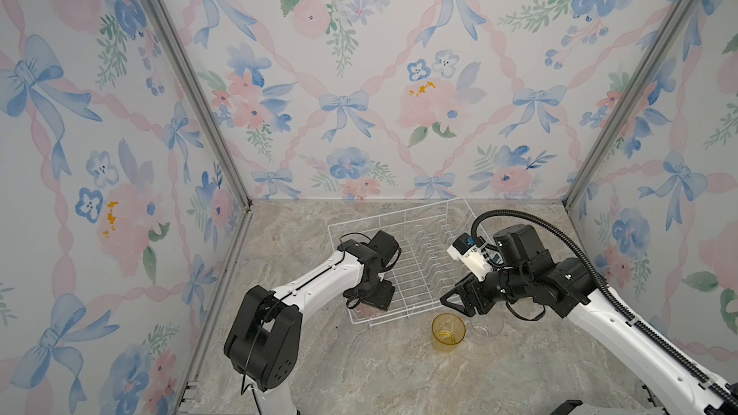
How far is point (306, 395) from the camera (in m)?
0.82
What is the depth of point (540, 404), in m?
0.81
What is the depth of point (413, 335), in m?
0.92
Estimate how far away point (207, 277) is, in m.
1.02
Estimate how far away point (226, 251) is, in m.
1.15
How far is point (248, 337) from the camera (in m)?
0.50
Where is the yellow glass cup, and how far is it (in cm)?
(448, 330), 91.2 cm
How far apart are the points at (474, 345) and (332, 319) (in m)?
0.39
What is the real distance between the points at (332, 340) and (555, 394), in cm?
57.5
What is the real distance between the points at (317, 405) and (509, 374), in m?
0.48
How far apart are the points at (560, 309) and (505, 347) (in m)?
0.43
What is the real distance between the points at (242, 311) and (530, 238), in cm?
46.3
